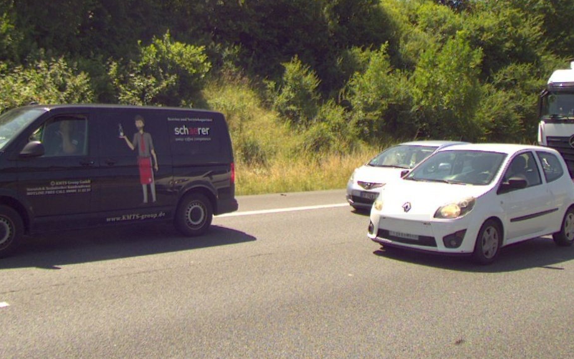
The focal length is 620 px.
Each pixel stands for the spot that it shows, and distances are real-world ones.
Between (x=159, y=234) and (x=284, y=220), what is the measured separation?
2752mm

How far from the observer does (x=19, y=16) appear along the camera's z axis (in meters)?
21.6

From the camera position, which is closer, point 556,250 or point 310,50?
point 556,250

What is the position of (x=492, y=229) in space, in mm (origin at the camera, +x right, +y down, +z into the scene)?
(2549, 583, 8002)

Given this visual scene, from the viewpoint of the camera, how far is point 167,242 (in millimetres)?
8835

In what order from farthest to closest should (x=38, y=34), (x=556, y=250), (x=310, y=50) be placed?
(x=310, y=50) → (x=38, y=34) → (x=556, y=250)

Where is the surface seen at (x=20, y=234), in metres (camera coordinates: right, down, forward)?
(-3.32, 0.66, 7.53)

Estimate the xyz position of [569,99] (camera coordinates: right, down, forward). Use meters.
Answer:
(8.60, -2.39, 19.63)

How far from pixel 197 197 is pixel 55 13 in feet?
57.1

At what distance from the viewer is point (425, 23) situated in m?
38.5

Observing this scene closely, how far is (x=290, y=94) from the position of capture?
26.9 m

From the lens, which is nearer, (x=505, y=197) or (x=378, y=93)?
(x=505, y=197)

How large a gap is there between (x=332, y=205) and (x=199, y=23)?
1767 cm

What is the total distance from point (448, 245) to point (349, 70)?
2488cm

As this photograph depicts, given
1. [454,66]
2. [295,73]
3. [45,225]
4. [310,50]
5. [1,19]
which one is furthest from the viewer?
[310,50]

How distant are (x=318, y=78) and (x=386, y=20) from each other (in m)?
7.79

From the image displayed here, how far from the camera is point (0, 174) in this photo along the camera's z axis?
287 inches

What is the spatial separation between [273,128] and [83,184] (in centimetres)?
1670

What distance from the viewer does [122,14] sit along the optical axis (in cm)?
2486

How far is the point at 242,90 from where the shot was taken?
1069 inches

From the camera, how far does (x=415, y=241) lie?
26.2 feet

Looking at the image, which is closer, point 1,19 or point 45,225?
point 45,225

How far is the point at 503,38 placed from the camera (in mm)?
39522
